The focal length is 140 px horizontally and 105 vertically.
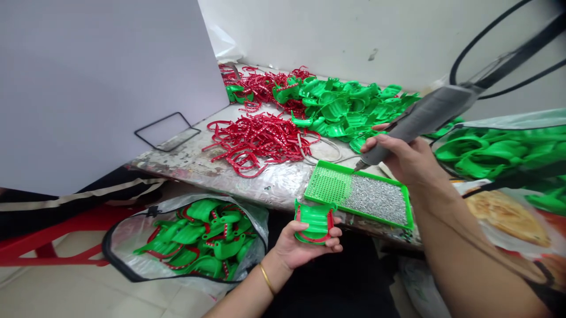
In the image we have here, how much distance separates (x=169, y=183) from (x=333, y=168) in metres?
1.058

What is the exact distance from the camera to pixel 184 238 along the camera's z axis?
0.419 meters

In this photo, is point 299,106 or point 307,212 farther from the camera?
point 299,106

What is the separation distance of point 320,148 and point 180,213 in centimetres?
58.2

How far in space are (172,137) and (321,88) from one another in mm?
642

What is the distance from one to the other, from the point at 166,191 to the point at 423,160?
1245 mm

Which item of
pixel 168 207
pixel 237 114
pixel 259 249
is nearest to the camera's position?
pixel 259 249

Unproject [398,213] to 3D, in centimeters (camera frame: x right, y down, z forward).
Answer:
(26.7, 17.4, 33.0)

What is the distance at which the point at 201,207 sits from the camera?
1.518ft

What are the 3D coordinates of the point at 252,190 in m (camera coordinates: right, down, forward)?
(-0.089, 0.115, 0.368)

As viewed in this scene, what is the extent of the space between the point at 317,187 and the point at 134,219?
21.92 inches

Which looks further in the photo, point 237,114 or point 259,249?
point 237,114

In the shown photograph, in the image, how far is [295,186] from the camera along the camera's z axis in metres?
0.379

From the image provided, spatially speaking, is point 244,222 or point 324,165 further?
point 244,222

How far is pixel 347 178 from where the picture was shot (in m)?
0.401

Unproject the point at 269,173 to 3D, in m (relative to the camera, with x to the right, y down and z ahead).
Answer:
(-0.048, 0.058, 0.404)

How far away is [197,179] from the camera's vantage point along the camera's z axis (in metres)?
0.372

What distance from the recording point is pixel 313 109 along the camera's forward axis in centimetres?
59.8

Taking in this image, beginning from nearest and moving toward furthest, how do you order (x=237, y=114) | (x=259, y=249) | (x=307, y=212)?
1. (x=307, y=212)
2. (x=259, y=249)
3. (x=237, y=114)

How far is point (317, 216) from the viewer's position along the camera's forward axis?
1.003 ft

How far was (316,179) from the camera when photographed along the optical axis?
0.393 metres

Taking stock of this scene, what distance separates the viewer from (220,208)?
493 mm

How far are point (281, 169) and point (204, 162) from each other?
0.231 m
